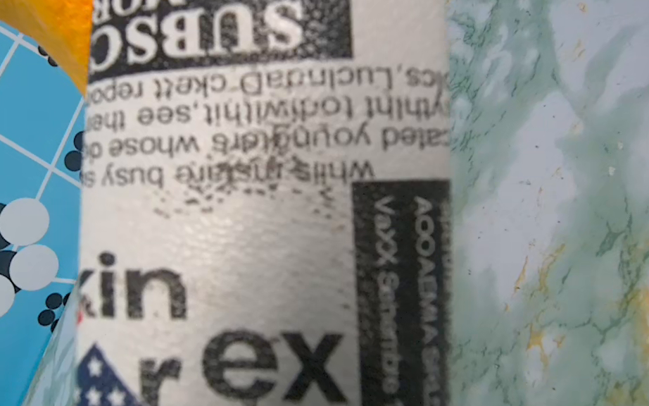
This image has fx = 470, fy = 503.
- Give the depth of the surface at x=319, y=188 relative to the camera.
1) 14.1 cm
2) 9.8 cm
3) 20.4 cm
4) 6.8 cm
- 4)
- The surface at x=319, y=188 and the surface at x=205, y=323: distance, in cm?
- 2.4 cm
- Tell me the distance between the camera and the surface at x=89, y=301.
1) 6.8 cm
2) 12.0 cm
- 1)
